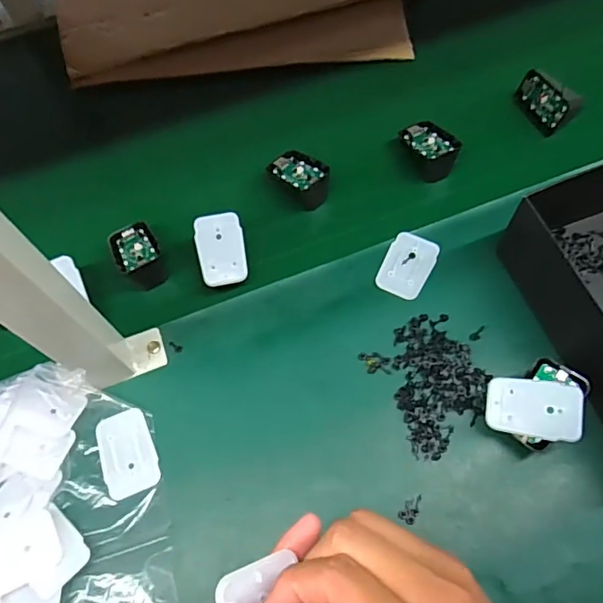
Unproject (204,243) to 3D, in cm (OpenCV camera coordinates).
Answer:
(-9.3, -5.5, 49.3)

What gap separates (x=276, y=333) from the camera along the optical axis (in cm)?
47.8

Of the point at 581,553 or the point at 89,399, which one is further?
the point at 89,399

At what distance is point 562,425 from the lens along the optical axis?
1.302 feet

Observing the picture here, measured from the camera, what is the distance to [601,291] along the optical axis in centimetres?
48.3

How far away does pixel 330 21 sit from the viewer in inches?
26.30

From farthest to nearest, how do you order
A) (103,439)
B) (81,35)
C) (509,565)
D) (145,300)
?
(81,35) > (145,300) > (103,439) > (509,565)

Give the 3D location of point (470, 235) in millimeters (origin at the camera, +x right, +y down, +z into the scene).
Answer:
(167, -65, 508)

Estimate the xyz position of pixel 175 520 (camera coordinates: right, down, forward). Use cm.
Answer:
(-10.0, 17.4, 40.9)

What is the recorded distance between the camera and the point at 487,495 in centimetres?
40.8

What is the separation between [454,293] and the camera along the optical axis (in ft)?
1.597

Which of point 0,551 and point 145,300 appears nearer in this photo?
point 0,551

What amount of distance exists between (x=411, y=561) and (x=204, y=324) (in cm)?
31.6

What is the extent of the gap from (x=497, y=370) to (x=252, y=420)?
219 millimetres

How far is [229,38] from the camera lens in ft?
2.158

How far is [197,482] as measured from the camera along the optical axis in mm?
425

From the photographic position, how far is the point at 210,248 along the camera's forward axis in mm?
492

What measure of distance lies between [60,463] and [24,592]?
0.094 m

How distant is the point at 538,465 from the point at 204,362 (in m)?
0.297

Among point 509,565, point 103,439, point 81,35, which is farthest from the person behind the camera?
point 81,35

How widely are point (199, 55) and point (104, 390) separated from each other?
0.438 metres

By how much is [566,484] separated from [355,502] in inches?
6.71

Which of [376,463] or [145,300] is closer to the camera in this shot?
[376,463]
